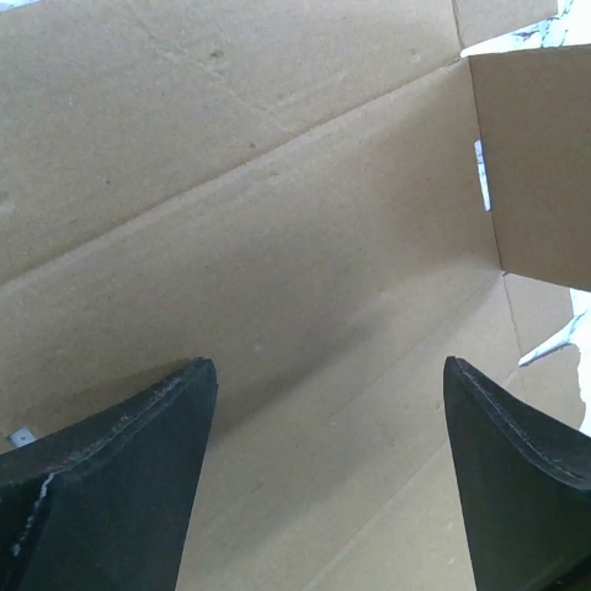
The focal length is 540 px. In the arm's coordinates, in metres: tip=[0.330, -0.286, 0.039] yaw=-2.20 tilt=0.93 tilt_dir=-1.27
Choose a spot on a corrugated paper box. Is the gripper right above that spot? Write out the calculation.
Corrugated paper box: pixel (149, 184)
Where the gripper would land: (279, 351)
Offset right in the image ≈ -0.038 m
Offset up in the image ≈ 0.050 m
Image right, in the arm's axes = (cos(yaw), sin(yaw)) = (cos(-2.20), sin(-2.20)) = (-0.589, -0.808)
Image up, in the arm's axes = (-sin(yaw), cos(yaw)) = (0.808, -0.589)
Move = offset right × image right + offset up × image up = -0.038 × (-0.589, -0.808) + 0.050 × (0.808, -0.589) = (0.063, 0.001) m
Target = tip + move = (0.330, -0.286) + (0.063, 0.001) = (0.393, -0.285) m
Distance to move = √(0.063² + 0.001²) = 0.063 m
Lined up (within 0.02 m)? 0.063 ≥ 0.02, so no
